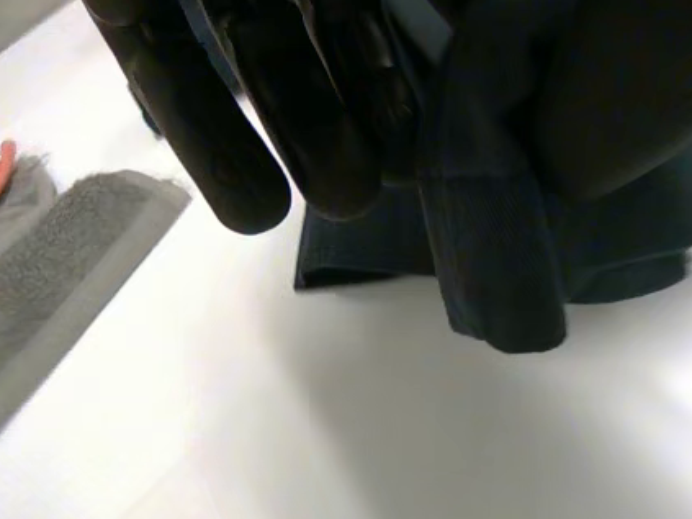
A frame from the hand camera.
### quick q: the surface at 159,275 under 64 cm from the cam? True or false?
true

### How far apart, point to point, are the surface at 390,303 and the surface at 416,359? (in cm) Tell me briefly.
Straight line: 2.7 cm.

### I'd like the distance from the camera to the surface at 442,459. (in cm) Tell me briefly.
19.0 cm.

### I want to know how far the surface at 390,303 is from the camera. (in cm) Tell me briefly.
Maybe 23.3 cm.

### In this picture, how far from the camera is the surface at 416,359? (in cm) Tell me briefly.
21.4 cm, roughly.

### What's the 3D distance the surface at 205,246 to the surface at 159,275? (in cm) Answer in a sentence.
It comes to 2.4 cm.

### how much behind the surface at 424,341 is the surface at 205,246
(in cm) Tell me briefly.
7.8 cm.

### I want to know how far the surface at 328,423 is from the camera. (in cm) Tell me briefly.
21.4 cm.

